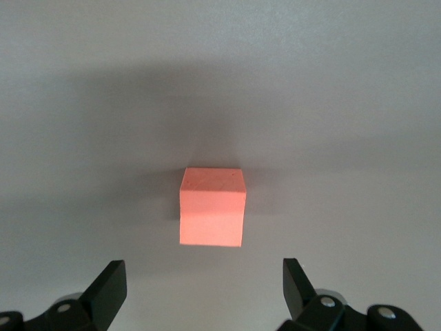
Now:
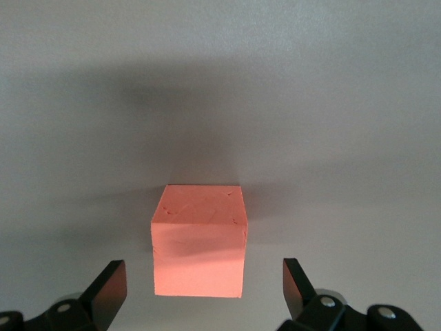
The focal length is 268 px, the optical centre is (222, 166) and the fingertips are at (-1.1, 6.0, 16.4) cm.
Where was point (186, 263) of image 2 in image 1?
[202, 219]
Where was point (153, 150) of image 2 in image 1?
[176, 140]
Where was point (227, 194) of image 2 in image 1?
[231, 174]
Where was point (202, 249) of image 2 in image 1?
[214, 209]
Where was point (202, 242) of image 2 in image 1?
[214, 204]
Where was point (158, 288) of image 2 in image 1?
[182, 238]
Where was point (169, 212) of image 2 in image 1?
[191, 184]
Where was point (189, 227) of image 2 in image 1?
[205, 193]
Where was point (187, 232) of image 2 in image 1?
[204, 196]
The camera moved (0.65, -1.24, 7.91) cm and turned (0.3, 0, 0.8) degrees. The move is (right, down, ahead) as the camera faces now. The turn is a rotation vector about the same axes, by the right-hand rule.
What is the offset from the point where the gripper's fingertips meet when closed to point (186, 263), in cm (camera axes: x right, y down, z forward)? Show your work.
Same point in image 1: (202, 219)
Lens distortion: small
Corrected for the turn = (202, 219) rotated by (-0.3, 0, -0.8) degrees = (203, 221)
Shift in y = 221 - 263 = -42 px
Pixels from centre = 221 - 166 = 55 px
Depth = (focal length * move down - pixels from centre * move ahead) / shift = (268 * (-1.24) - 55 * 7.91) / (-42) = (-332.32 - 435.05) / (-42) = -767.37 / (-42) = 18.3 cm
Right of the camera = (x - centre x) * depth / focal length = (186 - 222) * 18.3 / 268 = -2.5 cm
Down from the camera = (y - centre y) * depth / focal length = (263 - 166) * 18.3 / 268 = 6.6 cm
Offset = (right, down, depth) - fingertips = (-2.5, 6.6, 18.3) - (-1.1, 6.0, 16.4) = (-1.4, 0.6, 1.9) cm
Is that point where the fingertips would close? no
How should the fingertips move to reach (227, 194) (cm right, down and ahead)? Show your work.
Same point in image 1: (231, 174)
Lens distortion: small
Corrected for the turn = (231, 174) rotated by (-0.3, 0, -0.8) degrees = (231, 175)
Shift in y = 175 - 194 = -19 px
Pixels from centre = 175 - 166 = 9 px
Depth = (focal length * move down - pixels from centre * move ahead) / shift = (268 * (-1.24) - 9 * 7.91) / (-19) = (-332.32 - 71.19) / (-19) = -403.51 / (-19) = 21.2 cm
Right of the camera = (x - centre x) * depth / focal length = (227 - 222) * 21.2 / 268 = 0.4 cm
Down from the camera = (y - centre y) * depth / focal length = (194 - 166) * 21.2 / 268 = 2.2 cm
Offset = (right, down, depth) - fingertips = (0.4, 2.2, 21.2) - (-1.1, 6.0, 16.4) = (1.5, -3.8, 4.8) cm
Is that point where the fingertips would close? no
